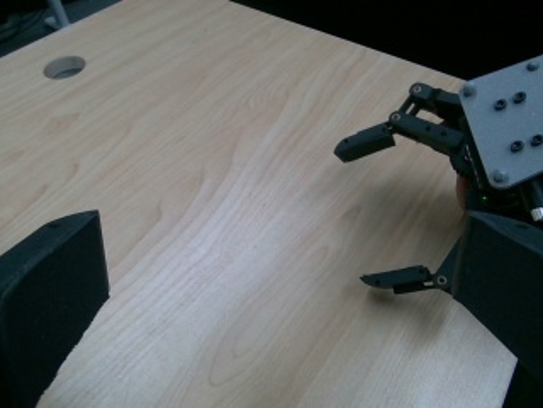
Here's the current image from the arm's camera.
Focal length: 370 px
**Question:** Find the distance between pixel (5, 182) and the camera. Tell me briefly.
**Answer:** I'd say 31.3 cm.

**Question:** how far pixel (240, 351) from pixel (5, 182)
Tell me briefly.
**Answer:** Best guess: 25.9 cm.

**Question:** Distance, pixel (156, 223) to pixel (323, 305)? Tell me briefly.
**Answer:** I get 14.3 cm.

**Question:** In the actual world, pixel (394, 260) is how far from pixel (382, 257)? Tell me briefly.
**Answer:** That's roughly 0.9 cm.

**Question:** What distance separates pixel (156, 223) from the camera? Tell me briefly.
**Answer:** It's roughly 29.2 cm from the lens.

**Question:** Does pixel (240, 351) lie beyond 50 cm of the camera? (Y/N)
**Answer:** N

